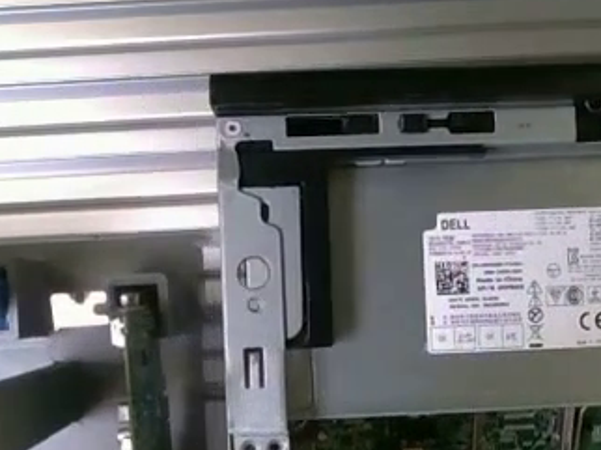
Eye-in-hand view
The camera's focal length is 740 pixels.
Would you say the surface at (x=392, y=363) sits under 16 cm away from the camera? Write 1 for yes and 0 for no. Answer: 0
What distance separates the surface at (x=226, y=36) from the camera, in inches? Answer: 15.3 in.
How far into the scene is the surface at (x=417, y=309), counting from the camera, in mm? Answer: 223 mm.
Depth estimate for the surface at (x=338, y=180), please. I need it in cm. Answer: 22.6 cm.
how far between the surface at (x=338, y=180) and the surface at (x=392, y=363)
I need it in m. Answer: 0.058 m.
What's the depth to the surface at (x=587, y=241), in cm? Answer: 22.7 cm.
